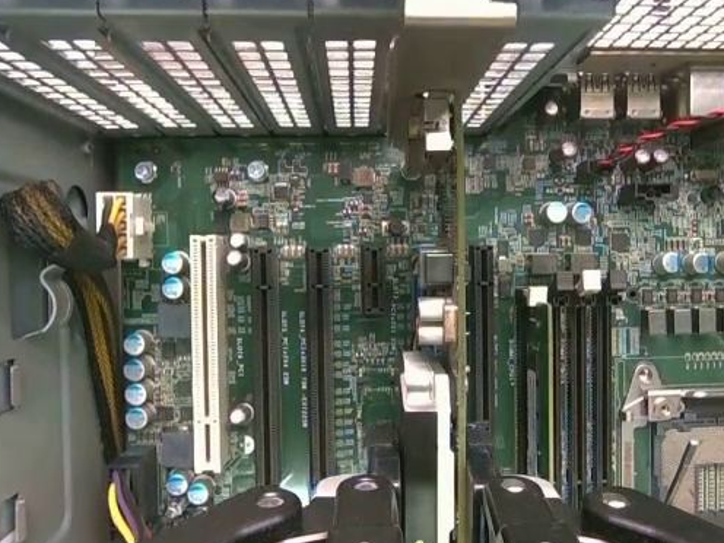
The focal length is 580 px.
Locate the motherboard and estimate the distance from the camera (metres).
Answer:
[327,218], 0.225 metres

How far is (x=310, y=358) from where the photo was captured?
0.735ft

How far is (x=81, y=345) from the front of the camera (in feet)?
0.678

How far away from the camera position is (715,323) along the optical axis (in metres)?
0.221

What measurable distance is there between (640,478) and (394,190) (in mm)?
152

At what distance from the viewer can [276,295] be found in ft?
0.728

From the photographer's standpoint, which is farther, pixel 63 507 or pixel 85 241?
pixel 63 507

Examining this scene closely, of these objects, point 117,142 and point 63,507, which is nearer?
point 63,507

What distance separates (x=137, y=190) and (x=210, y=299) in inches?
2.09

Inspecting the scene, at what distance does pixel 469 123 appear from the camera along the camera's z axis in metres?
0.206

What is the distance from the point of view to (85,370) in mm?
210

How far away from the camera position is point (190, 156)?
0.224 m

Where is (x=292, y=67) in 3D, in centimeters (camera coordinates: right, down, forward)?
(-1.7, -5.2, 14.6)

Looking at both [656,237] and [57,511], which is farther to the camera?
[656,237]

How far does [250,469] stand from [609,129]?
19.4 cm

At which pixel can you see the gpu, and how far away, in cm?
(429, 466), 13.2 cm

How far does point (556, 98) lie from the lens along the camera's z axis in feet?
0.716

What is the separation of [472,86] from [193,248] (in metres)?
0.114

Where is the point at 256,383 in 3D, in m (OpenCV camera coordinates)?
(-0.040, 0.043, 0.223)
